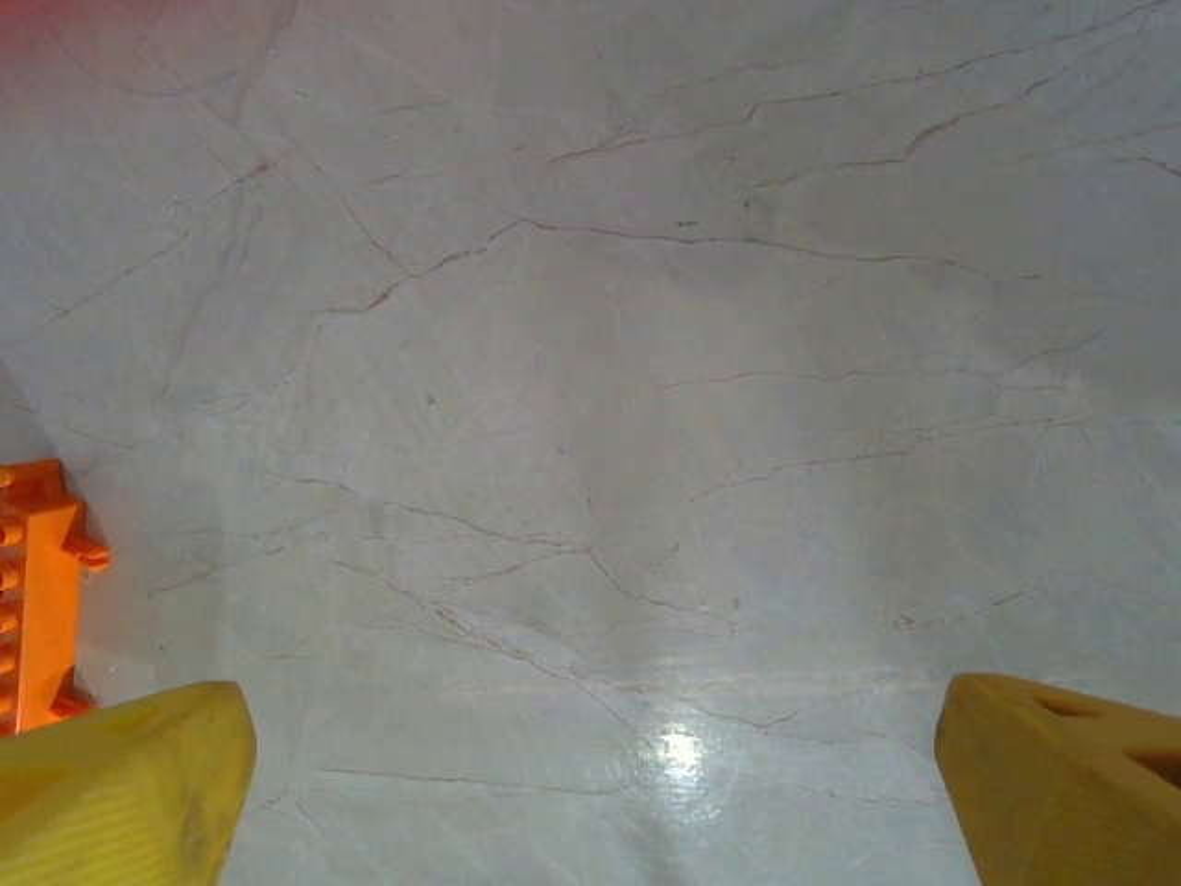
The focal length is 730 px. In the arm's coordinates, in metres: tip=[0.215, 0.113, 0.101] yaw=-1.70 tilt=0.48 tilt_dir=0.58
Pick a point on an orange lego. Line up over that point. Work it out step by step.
Orange lego: pixel (35, 591)
Spot straight below the gripper: (709, 550)
Offset right in the picture: about -0.224 m
Offset up in the picture: about -0.027 m
Picture right, in the arm's axes = (cos(yaw), sin(yaw)) = (cos(-1.70), sin(-1.70)) = (-0.129, -0.992)
Picture up, in the arm's axes = (-sin(yaw), cos(yaw)) = (0.992, -0.129)
Move = offset right * picture right + offset up * picture up = -0.224 * (-0.129, -0.992) + (-0.027) * (0.992, -0.129) = (0.002, 0.226) m
Goal = tip + move = (0.215, 0.113) + (0.002, 0.226) = (0.217, 0.339) m
Length of the move = sqrt(0.002^2 + 0.226^2) = 0.226 m
Already lined up (within 0.02 m)? 0.226 >= 0.02, so no
